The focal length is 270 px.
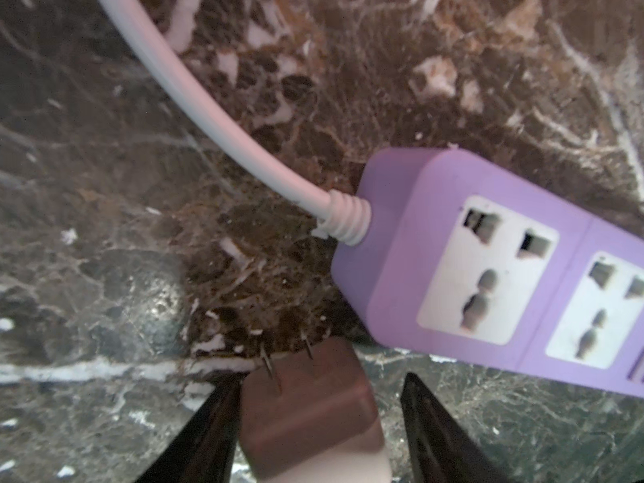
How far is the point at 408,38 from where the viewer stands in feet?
0.265

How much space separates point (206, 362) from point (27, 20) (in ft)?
0.318

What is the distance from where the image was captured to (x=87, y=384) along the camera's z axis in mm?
86

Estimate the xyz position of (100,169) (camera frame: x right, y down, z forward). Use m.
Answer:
(-0.059, -0.018, 0.071)

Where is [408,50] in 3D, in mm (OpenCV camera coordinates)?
(27, -55, 82)

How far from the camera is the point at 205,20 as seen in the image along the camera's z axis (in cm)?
6.8

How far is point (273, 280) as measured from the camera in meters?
0.091

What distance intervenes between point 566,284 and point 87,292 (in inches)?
5.52

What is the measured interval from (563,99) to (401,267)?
0.312ft

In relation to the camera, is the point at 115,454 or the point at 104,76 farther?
the point at 115,454

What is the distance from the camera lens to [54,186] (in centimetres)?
7.0

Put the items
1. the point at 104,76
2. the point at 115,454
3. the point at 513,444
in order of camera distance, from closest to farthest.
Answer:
the point at 104,76, the point at 115,454, the point at 513,444

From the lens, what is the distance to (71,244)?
7.5cm

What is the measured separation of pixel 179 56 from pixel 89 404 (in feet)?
0.339

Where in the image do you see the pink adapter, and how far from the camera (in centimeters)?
(308, 418), 7.7 centimeters

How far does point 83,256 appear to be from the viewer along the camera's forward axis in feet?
0.249

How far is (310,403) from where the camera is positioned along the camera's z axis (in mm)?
79

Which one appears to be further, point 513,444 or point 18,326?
point 513,444
